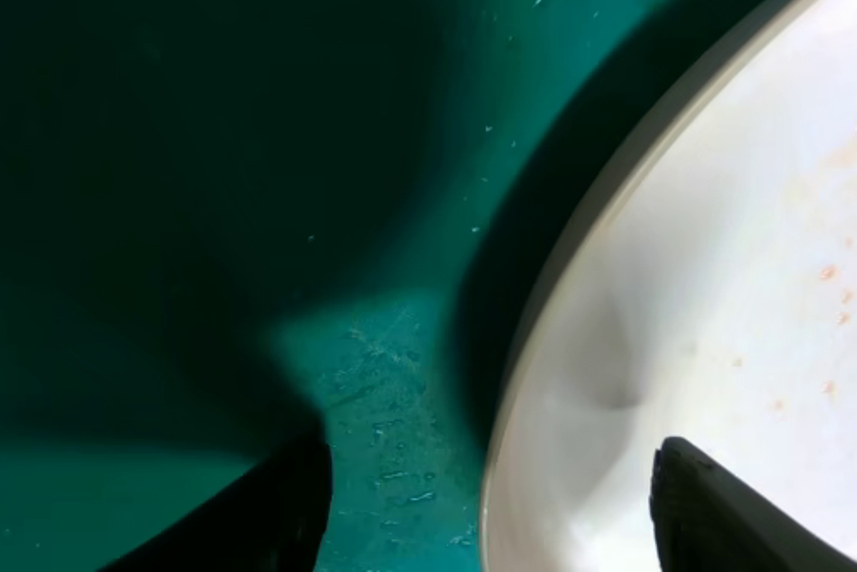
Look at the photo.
State the gripper-frame displacement from the fingertips to the turquoise tray located at (146,160). 0.042 meters to the left, then 0.054 meters up, then 0.003 meters back
Move the end effector until it points at the white plate located at (797,264) — how far in each direction, sideways and vertical? 0.056 meters to the right, then 0.028 meters up
Work out how far the white plate located at (797,264) is from the camera's viewpoint. 0.100 meters
